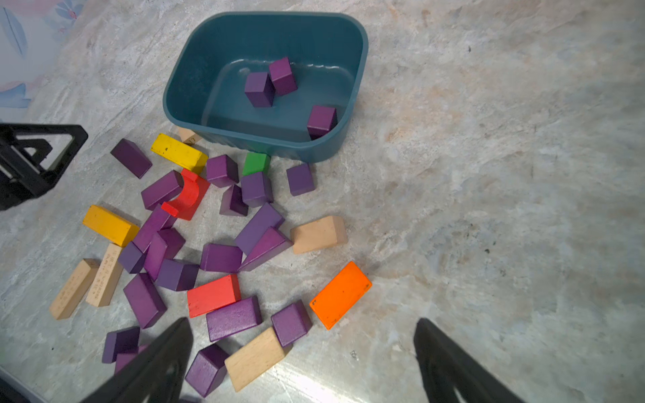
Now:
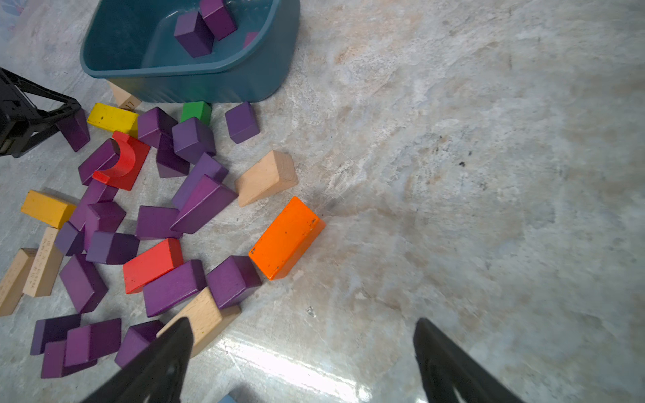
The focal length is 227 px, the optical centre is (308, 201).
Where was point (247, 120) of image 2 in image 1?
[307, 181]
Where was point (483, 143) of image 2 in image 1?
[505, 236]
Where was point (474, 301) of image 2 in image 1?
[489, 366]
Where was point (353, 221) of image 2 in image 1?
[394, 283]
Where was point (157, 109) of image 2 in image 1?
[225, 156]
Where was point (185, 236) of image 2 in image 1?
[243, 272]
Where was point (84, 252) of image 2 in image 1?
[143, 271]
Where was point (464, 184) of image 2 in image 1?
[487, 268]
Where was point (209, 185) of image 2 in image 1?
[276, 237]
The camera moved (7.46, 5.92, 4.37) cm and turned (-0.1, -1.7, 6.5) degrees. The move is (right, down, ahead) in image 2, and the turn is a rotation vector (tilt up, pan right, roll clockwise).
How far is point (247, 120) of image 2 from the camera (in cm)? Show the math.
In image 1: (307, 181)
Lens distortion: small
Without the rotation = (307, 181) rotated by (0.1, 1.7, -6.5) degrees = (311, 180)
Parallax in x = 311 - 247 = 64 px
Pixels from centre = 311 - 308 = 3 px
Depth = (focal length × move right - pixels from centre × move ahead) / parallax = (227 × 7.46 - 3 × 4.37) / 64 = (1693.42 - 13.11) / 64 = 1680.31 / 64 = 26.3 cm
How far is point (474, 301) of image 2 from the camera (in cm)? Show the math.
In image 1: (489, 366)
Lens distortion: small, but non-square pixels can throw off triangulation
Depth by eye ≈ 18.0 cm
